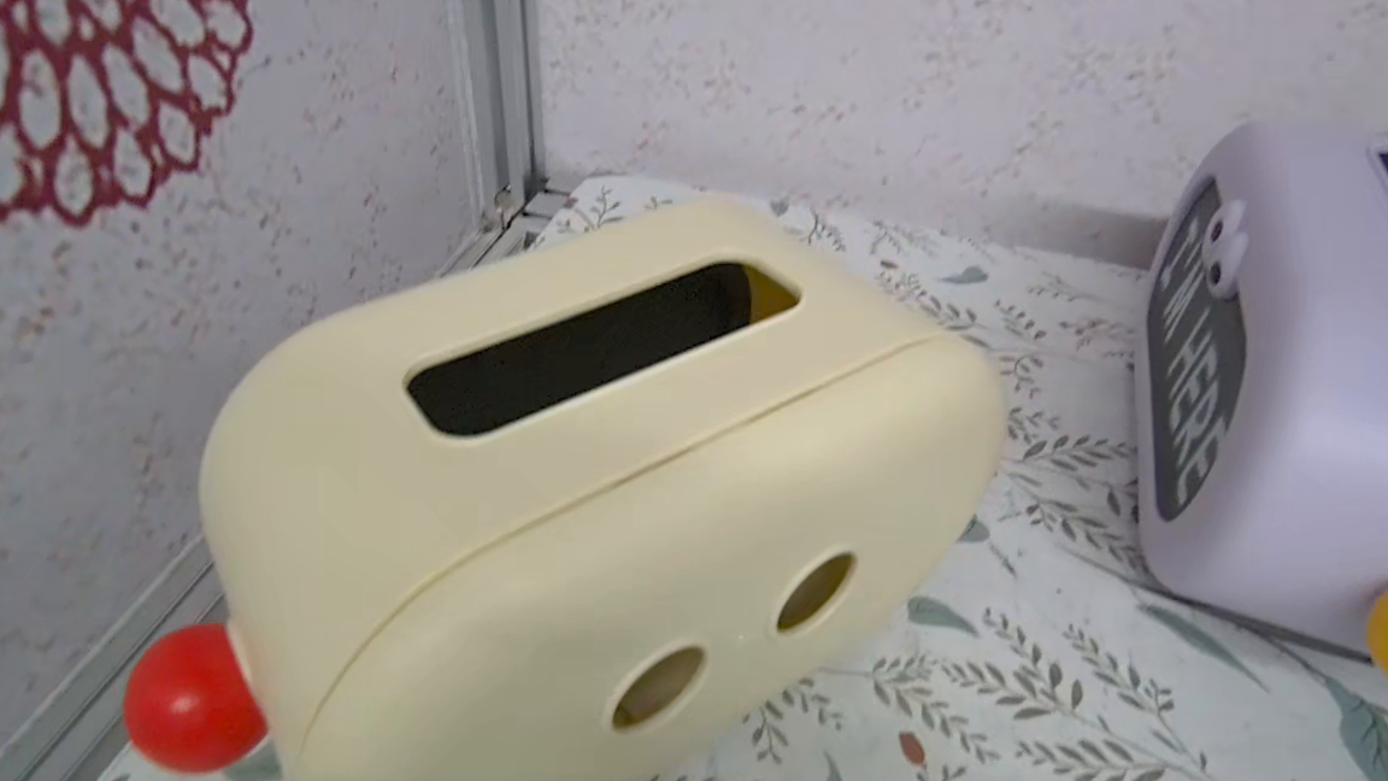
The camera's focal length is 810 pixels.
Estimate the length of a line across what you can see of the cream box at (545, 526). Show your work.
Physical size: about 12.2 cm
Edges: (401, 293), (688, 757)
Size in the image = sqrt((688 - 401)^2 + (757 - 293)^2) = 546 px
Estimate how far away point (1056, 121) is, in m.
0.40
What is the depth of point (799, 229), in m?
0.42
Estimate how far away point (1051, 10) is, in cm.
37.4
